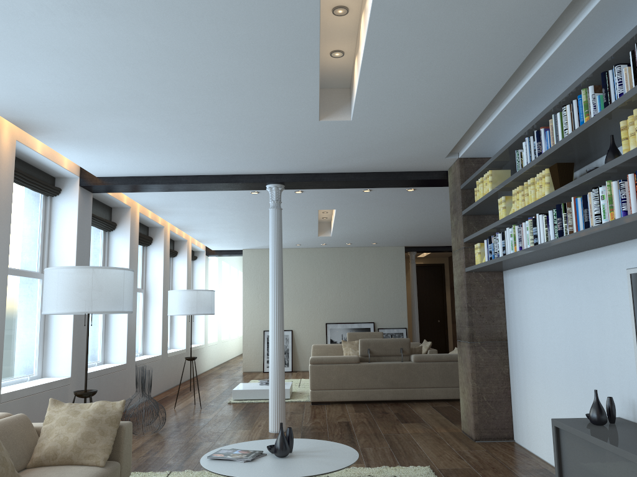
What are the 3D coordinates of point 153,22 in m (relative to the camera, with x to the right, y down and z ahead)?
(-0.95, -1.24, 3.17)

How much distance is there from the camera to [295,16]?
124 inches

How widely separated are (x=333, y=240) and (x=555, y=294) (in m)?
7.96

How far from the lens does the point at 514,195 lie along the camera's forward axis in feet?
14.9

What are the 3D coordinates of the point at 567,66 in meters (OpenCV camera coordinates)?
(1.74, -1.20, 3.85)

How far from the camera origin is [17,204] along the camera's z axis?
19.2 ft

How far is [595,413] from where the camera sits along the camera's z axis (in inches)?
133

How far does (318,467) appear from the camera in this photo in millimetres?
3282

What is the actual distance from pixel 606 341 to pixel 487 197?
1.74 meters

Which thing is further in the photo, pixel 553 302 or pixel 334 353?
pixel 334 353

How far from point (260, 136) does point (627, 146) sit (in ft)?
10.5

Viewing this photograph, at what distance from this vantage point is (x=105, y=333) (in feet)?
26.6

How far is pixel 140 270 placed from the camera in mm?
9917

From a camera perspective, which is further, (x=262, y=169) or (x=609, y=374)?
(x=262, y=169)

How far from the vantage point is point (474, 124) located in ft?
17.0

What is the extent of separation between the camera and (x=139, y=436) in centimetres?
619

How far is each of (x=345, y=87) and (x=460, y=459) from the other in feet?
11.4

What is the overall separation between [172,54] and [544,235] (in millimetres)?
2848

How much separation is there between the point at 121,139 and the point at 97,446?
9.36 ft

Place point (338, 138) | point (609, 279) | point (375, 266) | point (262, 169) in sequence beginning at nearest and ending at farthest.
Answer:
1. point (609, 279)
2. point (338, 138)
3. point (262, 169)
4. point (375, 266)

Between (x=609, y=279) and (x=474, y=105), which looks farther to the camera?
(x=474, y=105)

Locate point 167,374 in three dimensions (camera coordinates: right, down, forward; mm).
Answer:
(-2799, 2522, 10235)

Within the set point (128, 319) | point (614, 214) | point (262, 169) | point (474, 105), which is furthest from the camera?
point (128, 319)
